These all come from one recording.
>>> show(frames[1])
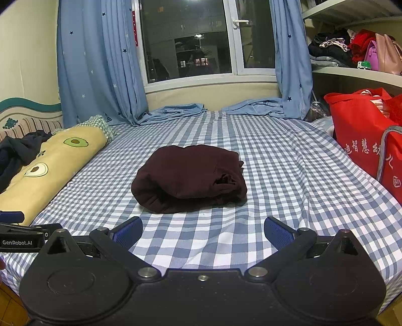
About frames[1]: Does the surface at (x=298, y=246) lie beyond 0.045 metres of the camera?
Yep.
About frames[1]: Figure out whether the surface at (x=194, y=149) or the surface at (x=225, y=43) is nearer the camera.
surface at (x=194, y=149)
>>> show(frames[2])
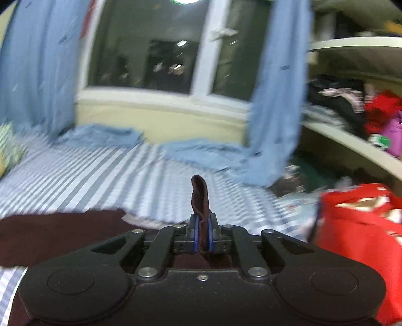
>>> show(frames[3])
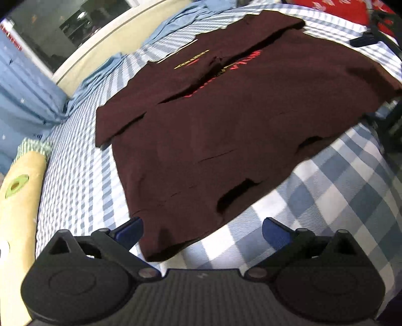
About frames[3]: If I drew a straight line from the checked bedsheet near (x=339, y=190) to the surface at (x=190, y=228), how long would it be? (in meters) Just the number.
0.159
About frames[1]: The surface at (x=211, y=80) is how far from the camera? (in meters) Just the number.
1.445
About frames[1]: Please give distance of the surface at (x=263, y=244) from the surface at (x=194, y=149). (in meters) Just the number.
0.431
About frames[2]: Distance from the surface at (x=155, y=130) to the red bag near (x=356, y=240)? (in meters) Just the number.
1.141
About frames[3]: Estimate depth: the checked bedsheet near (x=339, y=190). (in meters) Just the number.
0.150
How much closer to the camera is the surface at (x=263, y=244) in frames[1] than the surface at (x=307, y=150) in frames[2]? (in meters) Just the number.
0.847
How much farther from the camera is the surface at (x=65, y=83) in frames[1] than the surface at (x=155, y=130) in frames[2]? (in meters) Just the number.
0.211
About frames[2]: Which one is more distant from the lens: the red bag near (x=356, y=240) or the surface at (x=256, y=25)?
surface at (x=256, y=25)
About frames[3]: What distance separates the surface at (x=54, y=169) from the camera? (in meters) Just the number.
0.596
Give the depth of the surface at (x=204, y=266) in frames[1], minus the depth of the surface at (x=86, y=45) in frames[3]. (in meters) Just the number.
-0.539
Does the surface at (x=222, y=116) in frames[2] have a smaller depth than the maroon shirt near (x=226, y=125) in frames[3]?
Nope.
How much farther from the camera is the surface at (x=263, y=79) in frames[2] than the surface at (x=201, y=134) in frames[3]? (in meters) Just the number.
0.633
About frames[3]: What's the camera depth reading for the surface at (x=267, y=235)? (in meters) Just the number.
0.128
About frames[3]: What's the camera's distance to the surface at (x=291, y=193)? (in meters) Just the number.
0.165
